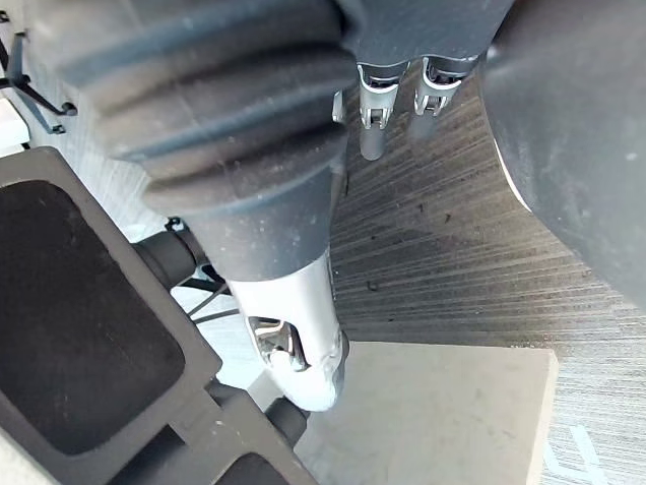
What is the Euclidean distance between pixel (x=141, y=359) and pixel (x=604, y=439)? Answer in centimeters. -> 109.4 centimeters
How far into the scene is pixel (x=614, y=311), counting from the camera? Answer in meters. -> 0.630 meters
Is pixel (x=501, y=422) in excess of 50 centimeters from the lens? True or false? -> true
